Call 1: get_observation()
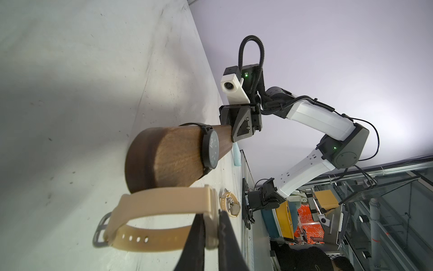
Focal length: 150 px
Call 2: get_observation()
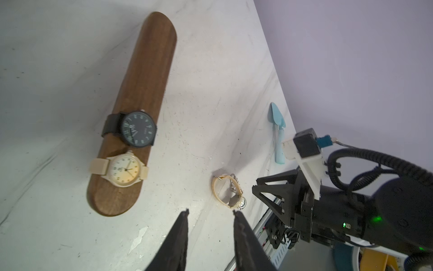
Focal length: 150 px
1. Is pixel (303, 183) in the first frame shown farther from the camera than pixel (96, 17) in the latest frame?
yes
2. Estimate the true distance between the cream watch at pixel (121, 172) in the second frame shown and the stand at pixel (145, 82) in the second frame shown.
10.6 centimeters
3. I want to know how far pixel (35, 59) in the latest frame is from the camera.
19.7 centimeters
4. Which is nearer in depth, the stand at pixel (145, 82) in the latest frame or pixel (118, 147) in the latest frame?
pixel (118, 147) in the latest frame
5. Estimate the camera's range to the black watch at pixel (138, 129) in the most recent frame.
17.5 centimeters
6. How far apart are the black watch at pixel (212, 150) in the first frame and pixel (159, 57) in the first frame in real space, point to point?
21.5 centimeters
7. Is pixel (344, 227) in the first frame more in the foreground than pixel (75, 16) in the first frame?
no
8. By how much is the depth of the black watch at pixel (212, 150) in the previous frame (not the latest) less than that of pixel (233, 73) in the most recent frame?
26.1 centimeters
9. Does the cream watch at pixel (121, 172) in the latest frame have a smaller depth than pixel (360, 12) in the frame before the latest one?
yes
